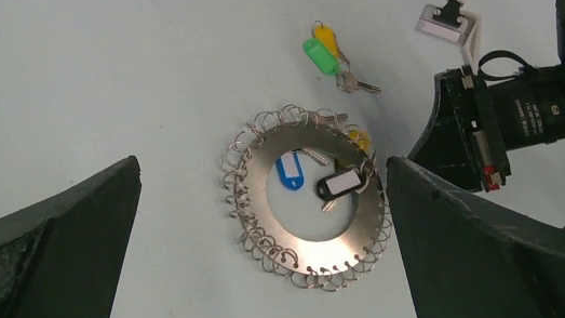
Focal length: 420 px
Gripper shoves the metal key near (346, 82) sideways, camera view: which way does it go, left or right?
right
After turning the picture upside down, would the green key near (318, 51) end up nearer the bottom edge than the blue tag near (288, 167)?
yes
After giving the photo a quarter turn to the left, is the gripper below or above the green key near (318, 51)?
below
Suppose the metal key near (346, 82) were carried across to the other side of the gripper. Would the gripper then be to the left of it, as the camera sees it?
no
